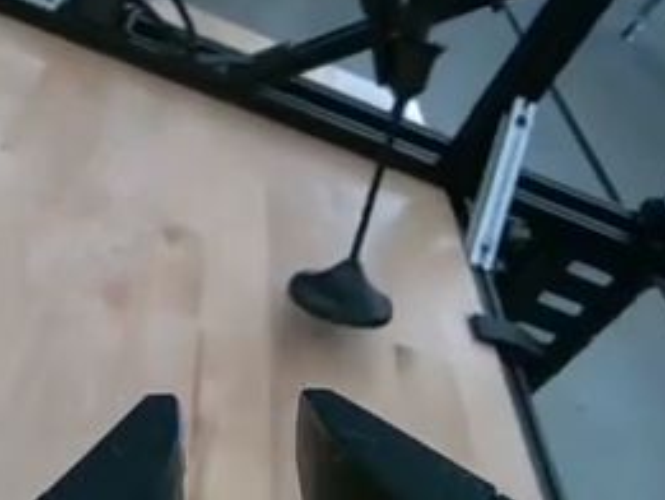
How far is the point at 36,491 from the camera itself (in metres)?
0.357

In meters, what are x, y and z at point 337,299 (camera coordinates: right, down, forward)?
(0.001, 0.031, 0.523)

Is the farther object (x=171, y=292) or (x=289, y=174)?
(x=289, y=174)

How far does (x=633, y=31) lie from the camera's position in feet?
19.055

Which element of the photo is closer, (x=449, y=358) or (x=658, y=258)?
(x=449, y=358)

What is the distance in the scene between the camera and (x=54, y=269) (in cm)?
47.1

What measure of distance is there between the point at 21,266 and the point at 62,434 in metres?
0.119

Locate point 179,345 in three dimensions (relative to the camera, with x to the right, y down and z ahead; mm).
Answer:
(-90, 56, 476)

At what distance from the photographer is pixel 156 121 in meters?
0.656

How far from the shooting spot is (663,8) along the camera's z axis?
6066mm

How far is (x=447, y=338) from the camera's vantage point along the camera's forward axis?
625 mm

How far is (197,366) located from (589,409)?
2.046 metres

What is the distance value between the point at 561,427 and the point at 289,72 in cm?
170.5

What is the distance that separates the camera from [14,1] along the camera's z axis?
0.661 m

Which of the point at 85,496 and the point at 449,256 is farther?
the point at 449,256

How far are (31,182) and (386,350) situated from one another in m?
0.262

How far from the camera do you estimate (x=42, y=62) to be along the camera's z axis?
0.641m

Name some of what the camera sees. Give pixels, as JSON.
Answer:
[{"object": "stem", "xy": [375, 184]}]
